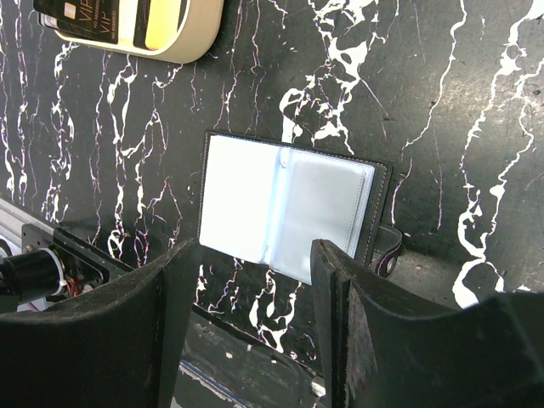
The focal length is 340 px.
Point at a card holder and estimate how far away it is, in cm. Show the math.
Pixel: (274, 197)
Edge pixels: (273, 270), (299, 146)
Apparent size = √((299 − 273)² + (270 − 146)²) = 127 px
True size ≈ 10.0 cm
Distance = focal length × true size ÷ apparent size = 340 × 10.0 ÷ 127 = 26.8 cm
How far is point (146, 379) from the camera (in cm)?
8.1
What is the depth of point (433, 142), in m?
0.206
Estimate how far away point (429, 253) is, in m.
0.216
